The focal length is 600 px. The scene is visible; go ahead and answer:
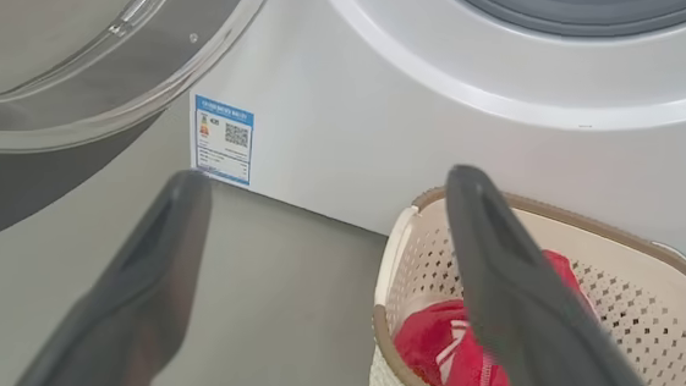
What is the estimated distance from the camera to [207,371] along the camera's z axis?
0.53 m

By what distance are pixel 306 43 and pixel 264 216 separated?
0.21 meters

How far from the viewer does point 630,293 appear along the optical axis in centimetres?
57.8

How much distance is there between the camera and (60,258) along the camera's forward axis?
1.837 ft

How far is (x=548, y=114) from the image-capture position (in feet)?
1.72

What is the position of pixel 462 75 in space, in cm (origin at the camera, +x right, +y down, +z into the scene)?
(11.0, -10.9, 53.7)

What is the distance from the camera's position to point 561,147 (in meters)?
0.54

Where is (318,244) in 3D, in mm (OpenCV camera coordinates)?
(-27, 55, 652)

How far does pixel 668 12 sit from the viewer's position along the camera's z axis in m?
0.45

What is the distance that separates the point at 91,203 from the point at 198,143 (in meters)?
0.13

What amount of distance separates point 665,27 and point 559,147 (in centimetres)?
13.3

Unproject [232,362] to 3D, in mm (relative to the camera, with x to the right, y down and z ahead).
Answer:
(-98, 149, 538)

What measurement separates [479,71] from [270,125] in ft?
0.71

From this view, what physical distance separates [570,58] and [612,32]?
0.04 metres

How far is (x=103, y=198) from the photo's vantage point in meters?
0.61

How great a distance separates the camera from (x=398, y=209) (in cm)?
63.6

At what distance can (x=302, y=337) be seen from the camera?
0.57m

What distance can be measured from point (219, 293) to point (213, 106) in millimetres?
189
